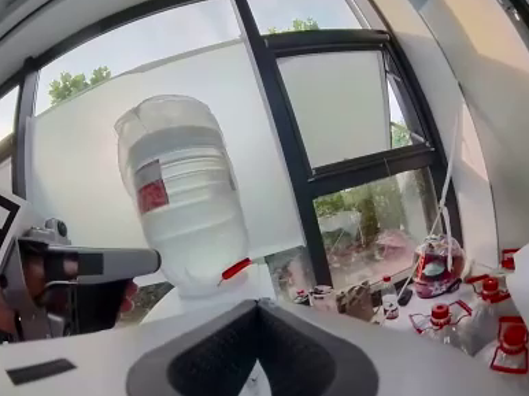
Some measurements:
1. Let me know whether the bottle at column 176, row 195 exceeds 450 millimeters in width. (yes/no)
No
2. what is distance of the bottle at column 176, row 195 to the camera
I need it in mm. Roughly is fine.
404 millimeters
